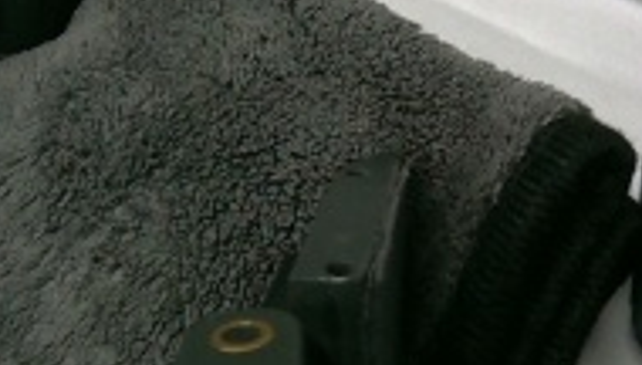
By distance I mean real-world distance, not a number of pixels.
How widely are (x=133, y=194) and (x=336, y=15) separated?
3.8 cm

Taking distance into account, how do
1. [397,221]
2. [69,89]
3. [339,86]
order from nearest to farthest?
[397,221]
[339,86]
[69,89]

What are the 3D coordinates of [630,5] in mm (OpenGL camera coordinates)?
(55, 32, -123)

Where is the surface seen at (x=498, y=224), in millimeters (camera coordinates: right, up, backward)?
(19, -5, -78)

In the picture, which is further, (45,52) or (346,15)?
(45,52)

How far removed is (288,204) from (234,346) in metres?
0.031

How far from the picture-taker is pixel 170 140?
0.109m

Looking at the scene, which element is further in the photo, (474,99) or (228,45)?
(228,45)

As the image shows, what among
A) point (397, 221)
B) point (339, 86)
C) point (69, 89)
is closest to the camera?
point (397, 221)

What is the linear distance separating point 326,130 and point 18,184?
5.2cm

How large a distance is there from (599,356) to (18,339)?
0.078m

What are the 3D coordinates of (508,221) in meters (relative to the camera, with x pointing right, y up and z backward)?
(0.020, -0.004, -0.078)

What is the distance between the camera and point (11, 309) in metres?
0.109

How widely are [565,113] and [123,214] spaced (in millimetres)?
62

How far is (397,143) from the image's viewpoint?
9.3cm

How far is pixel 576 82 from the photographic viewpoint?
4.80 inches

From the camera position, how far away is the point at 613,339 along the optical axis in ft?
0.315

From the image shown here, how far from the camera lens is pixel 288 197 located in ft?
0.318

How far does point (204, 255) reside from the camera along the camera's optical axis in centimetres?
9.9

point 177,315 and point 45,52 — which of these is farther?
point 45,52

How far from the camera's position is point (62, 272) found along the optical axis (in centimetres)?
10.8

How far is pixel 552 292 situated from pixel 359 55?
0.136 ft

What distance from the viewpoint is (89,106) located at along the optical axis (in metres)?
0.123
